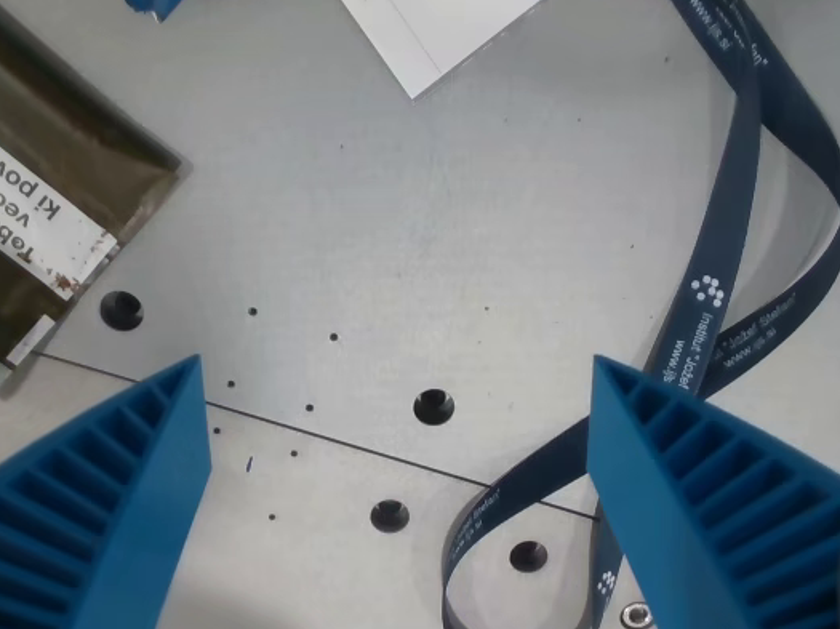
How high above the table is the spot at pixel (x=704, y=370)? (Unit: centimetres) 1.5
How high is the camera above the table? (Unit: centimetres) 38.1
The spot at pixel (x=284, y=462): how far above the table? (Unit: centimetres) 0.0
